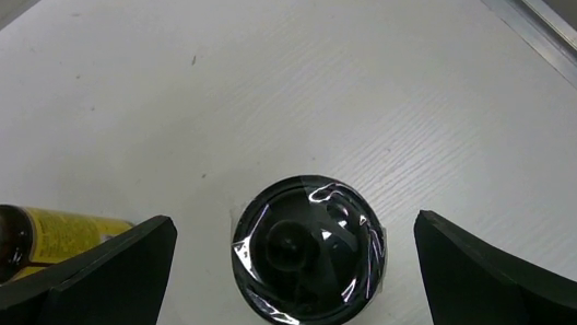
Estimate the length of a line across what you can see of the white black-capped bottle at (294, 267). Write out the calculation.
True size ~ 6.4 cm
Edges: (254, 308), (363, 198)
Size in the image = sqrt((363 - 254)**2 + (308 - 198)**2) = 155 px
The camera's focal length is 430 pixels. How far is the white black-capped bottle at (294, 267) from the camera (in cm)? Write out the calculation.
Depth = focal length * true size / size in the image = 430 * 6.4 / 155 = 17.8 cm
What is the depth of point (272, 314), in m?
0.165
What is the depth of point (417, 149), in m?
0.284
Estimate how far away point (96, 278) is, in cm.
9.4
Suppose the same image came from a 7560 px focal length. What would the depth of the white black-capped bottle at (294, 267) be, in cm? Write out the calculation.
Depth = focal length * true size / size in the image = 7560 * 6.4 / 155 = 312.2 cm
